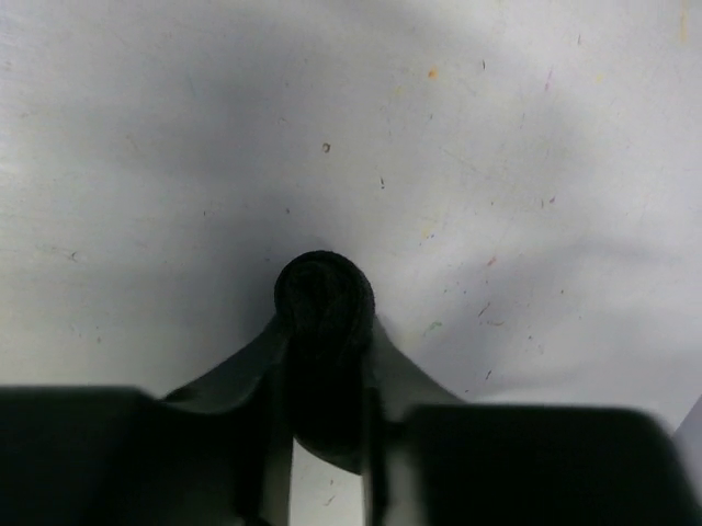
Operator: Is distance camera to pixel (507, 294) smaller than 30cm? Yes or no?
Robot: yes
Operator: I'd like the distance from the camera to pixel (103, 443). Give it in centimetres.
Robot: about 3.2cm
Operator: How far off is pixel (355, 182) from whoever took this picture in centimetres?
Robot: about 14.3cm
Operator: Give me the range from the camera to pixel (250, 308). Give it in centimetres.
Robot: about 14.5cm
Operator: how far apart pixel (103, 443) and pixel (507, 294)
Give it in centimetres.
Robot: about 20.9cm
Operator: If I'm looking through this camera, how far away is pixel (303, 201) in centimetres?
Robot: about 13.7cm
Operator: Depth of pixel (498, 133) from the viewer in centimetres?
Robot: about 16.5cm
